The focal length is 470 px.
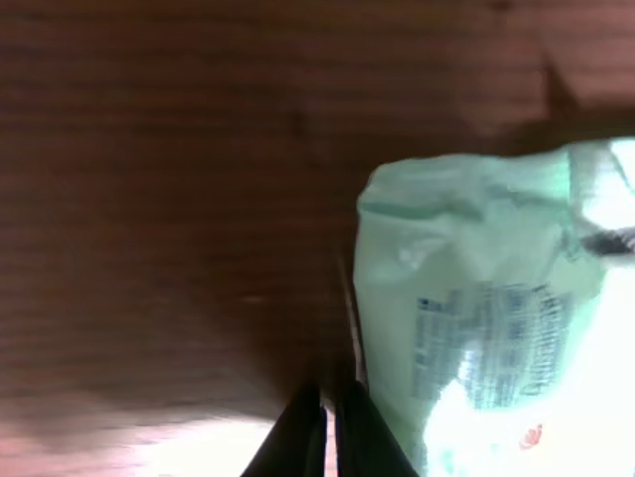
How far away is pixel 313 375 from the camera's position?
9.4 centimetres

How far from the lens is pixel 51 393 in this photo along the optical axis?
0.270ft

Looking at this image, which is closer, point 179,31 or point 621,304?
point 179,31

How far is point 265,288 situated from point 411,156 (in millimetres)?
35

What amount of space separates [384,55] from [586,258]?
0.166 ft

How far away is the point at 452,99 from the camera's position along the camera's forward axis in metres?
0.079

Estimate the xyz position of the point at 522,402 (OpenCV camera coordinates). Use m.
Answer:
(0.039, 0.031, 0.089)

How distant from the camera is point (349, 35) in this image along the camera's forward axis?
0.072 m

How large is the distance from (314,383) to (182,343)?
0.027 metres

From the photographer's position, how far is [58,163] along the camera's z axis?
0.228 feet

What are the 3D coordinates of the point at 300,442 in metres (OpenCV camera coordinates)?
(-0.003, 0.030, 0.070)

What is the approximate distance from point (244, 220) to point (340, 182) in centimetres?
1.7

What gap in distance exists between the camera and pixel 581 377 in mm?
92

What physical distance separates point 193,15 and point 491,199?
0.183 ft

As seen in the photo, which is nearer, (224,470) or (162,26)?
(162,26)

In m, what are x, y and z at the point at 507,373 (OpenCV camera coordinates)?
(0.035, 0.025, 0.086)

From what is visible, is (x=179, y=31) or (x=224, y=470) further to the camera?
(x=224, y=470)

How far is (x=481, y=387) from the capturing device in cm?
8.6

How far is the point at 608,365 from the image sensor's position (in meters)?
0.093

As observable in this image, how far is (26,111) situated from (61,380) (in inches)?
1.79

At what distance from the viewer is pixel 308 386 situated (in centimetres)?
9.2
